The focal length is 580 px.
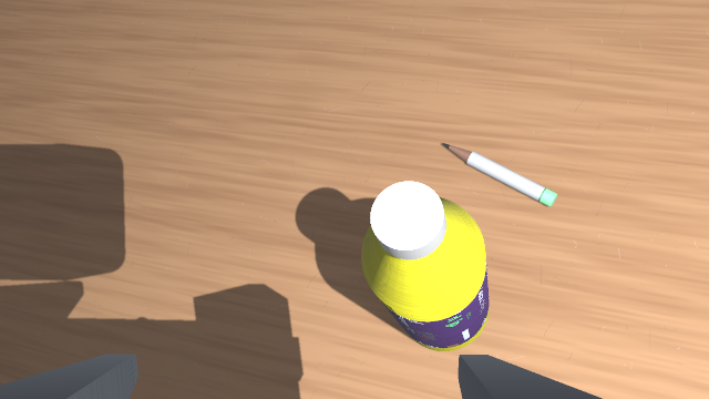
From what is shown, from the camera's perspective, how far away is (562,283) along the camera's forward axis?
1.240 ft

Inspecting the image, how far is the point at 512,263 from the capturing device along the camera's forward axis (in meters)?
0.390

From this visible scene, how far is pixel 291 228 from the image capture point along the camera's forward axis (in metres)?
0.437

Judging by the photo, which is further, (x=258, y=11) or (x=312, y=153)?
(x=258, y=11)

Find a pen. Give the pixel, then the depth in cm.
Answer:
[505, 175], 40.4 cm

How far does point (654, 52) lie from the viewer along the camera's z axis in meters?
0.425

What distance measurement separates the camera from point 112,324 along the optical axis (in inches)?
17.32

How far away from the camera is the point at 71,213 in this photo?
0.488 m

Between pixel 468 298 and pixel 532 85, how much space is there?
0.732 feet

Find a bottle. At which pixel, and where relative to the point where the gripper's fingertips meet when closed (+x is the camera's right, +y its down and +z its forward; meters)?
(428, 266), offset (0.043, -0.004, 0.137)

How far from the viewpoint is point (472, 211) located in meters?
0.410

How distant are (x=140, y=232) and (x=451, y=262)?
11.78 inches

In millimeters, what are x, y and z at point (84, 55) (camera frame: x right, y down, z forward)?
(-256, -136, 555)

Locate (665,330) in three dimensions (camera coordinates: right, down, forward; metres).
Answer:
(0.188, 0.080, 0.354)

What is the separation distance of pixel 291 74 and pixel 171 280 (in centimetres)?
19.4

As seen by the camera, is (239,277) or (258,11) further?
(258,11)

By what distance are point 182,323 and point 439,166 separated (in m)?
0.220

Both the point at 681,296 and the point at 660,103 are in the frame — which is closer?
the point at 681,296

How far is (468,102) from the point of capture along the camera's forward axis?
0.444 meters
